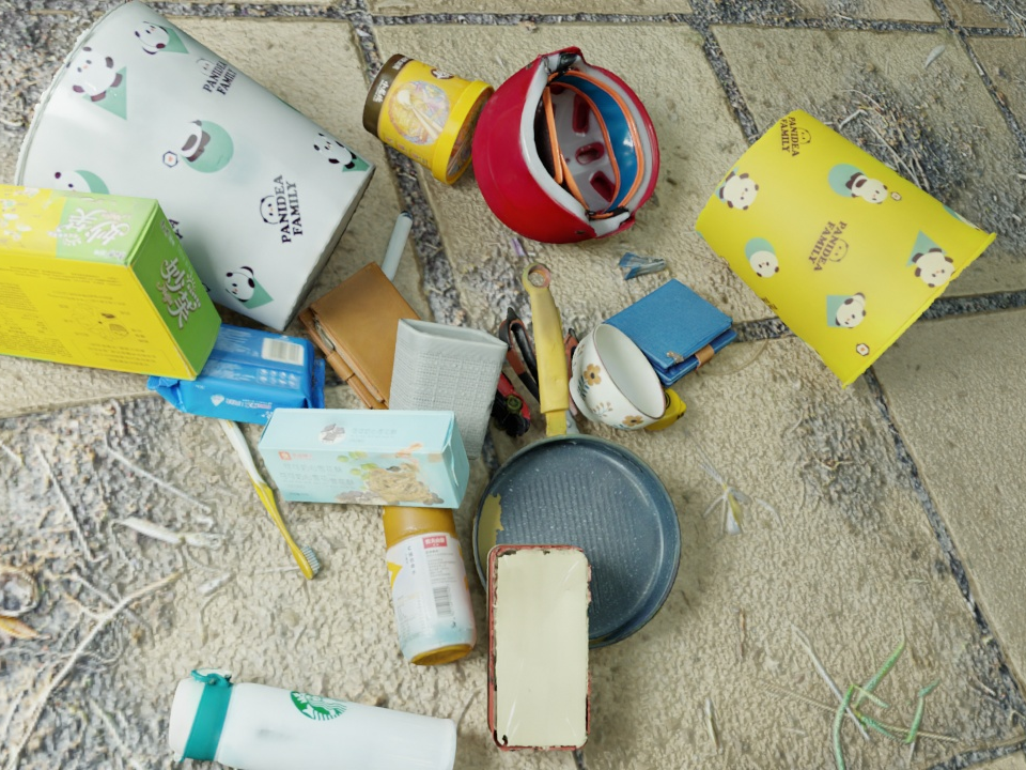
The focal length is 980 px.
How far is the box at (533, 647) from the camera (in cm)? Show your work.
Endpoints: (538, 545), (538, 749)
True size ≈ 17.4 cm
Apparent size = 749 - 545 = 204 px
Distance from the camera = focal length × true size / apparent size = 980 × 17.4 / 204 = 83.6 cm
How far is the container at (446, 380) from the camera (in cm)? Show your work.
Endpoints: (494, 336), (468, 456)
True size ≈ 11.6 cm
Apparent size = √((494 - 468)² + (456 - 336)²) = 123 px
Distance from the camera = focal length × true size / apparent size = 980 × 11.6 / 123 = 92.4 cm
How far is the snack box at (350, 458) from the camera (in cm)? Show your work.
Endpoints: (259, 454), (468, 460)
True size ≈ 18.4 cm
Apparent size = √((468 - 259)² + (460 - 454)²) = 209 px
Distance from the camera = focal length × true size / apparent size = 980 × 18.4 / 209 = 86.3 cm
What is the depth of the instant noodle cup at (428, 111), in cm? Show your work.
Endpoints: (366, 97), (473, 134)
True size ≈ 12.7 cm
Apparent size = √((473 - 366)² + (134 - 97)²) = 113 px
Distance from the camera = focal length × true size / apparent size = 980 × 12.7 / 113 = 110.1 cm
